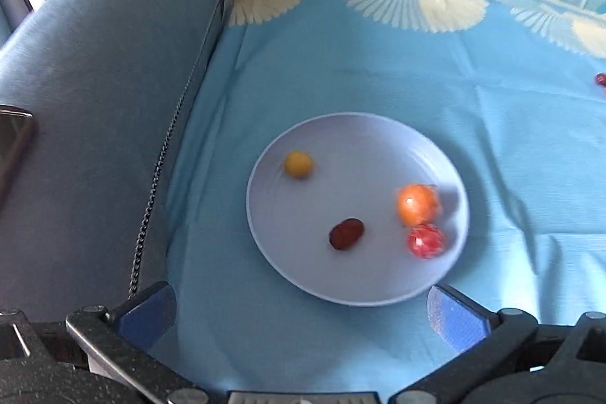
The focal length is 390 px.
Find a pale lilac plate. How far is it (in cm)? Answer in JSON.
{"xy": [311, 271], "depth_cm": 30.7}
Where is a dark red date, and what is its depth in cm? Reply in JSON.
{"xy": [346, 233], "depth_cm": 32.0}
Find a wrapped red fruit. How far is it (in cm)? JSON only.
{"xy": [427, 240], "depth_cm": 30.7}
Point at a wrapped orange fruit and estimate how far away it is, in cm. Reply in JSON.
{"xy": [416, 203], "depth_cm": 31.9}
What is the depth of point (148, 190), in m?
0.309
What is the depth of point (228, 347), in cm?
27.5
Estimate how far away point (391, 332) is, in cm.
28.9
